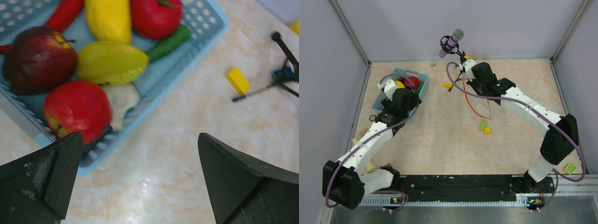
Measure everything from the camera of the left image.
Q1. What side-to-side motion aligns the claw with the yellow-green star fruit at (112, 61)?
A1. 33 millimetres to the left

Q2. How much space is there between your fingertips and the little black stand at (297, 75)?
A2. 358 millimetres

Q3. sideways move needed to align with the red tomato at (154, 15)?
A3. 22 millimetres to the right

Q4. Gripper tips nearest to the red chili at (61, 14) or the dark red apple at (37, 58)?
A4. the dark red apple

